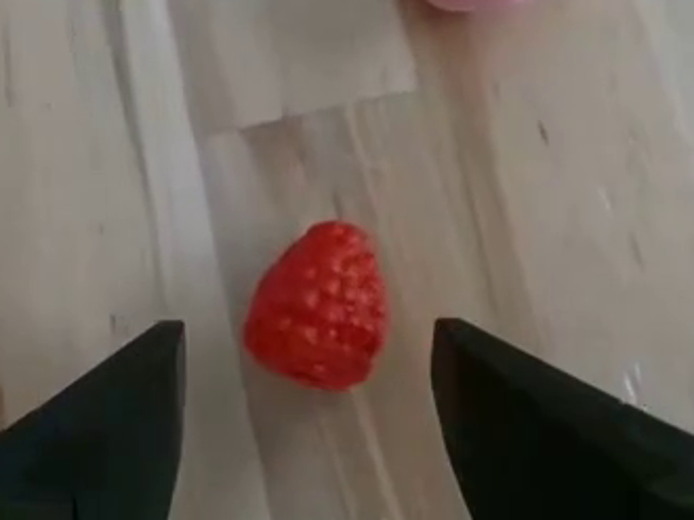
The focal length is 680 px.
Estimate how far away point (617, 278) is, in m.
0.122
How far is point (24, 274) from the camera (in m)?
0.130
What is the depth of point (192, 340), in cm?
12.5
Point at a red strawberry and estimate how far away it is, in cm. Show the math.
Location: (316, 306)
Edge pixels: (291, 380), (358, 228)
Span in pixels = √((358 - 291)² + (380 - 228)²) = 166 px
Physical span ≈ 2.8 cm
Distance from the camera = focal length · physical span / span in pixels = 680 · 2.8 / 166 = 11.5 cm
